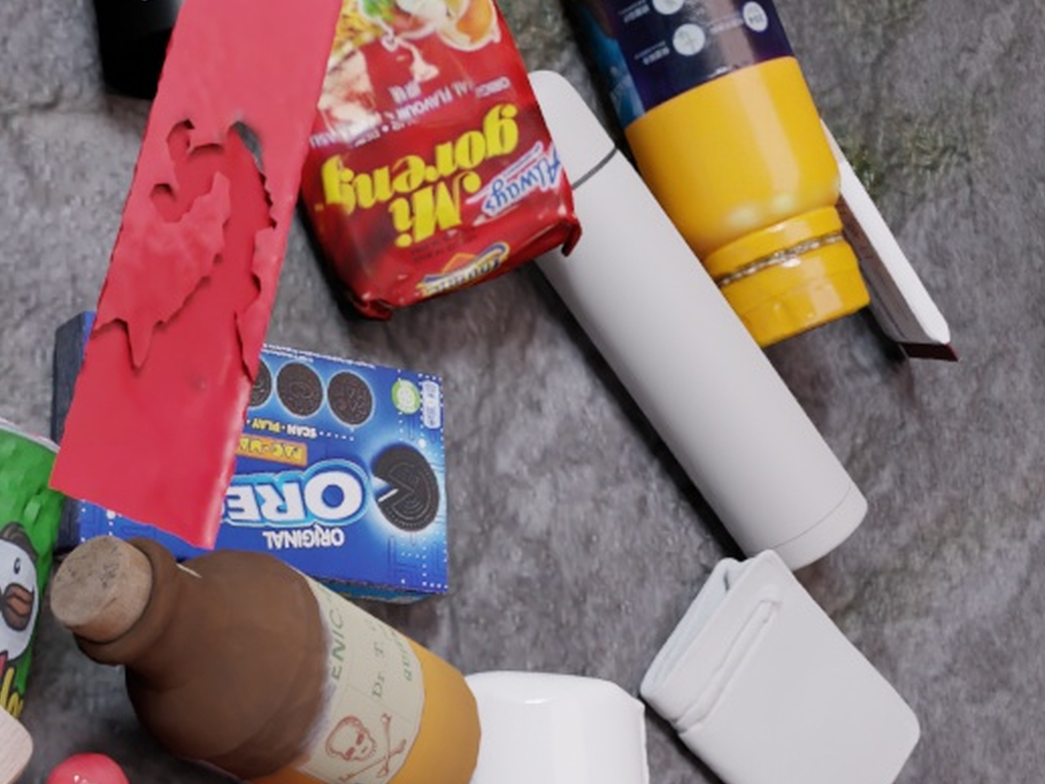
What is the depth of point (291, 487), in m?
0.629
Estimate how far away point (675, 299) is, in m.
0.721
